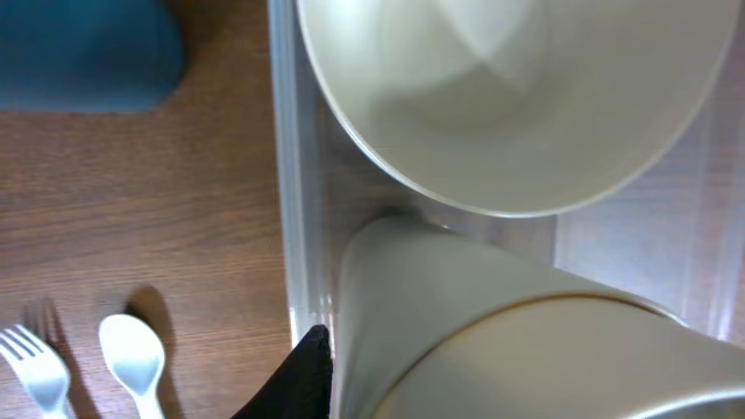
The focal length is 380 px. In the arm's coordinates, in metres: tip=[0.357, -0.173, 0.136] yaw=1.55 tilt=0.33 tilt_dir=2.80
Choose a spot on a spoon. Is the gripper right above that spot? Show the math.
Spoon: at (130, 342)
Going straight down, the gripper lands at: (346, 231)
Gap right in the picture: about -0.131 m
Gap up in the picture: about -0.067 m
Picture right, in the arm's axes = (cos(yaw), sin(yaw)) = (cos(1.55), sin(1.55)) = (0.021, 1.000)
Picture up, in the arm's axes = (-sin(yaw), cos(yaw)) = (-1.000, 0.021)
Move = gap right * picture right + gap up * picture up = -0.131 * (0.021, 1.000) + (-0.067) * (-1.000, 0.021) = (0.064, -0.132) m
New position = tip + move = (0.357, -0.173) + (0.064, -0.132) = (0.421, -0.305) m
Distance to move = sqrt(0.064^2 + (-0.132)^2) = 0.147 m
Lined up (within 0.02 m)? 0.147 >= 0.02, so no
